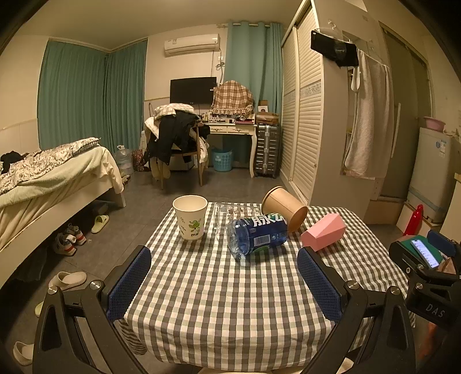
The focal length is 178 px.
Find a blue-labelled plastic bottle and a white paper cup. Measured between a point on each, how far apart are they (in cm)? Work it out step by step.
Blue-labelled plastic bottle: at (257, 236), depth ≈ 30.6 cm
White paper cup: at (190, 221), depth ≈ 34.3 cm
Difference in the image plane ≈ 12.6 cm
Depth difference = 34.3 - 30.6 = 3.7 cm
Straight-line distance = √(difference in the image plane² + depth difference²) = √(12.6² + 3.7²) = 13.1 cm
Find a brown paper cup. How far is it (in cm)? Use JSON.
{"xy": [284, 208], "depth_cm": 39.2}
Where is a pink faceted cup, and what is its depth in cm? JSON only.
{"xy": [324, 232], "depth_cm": 31.0}
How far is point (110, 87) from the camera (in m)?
2.423
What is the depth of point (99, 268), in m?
0.808
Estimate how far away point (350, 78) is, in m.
0.808
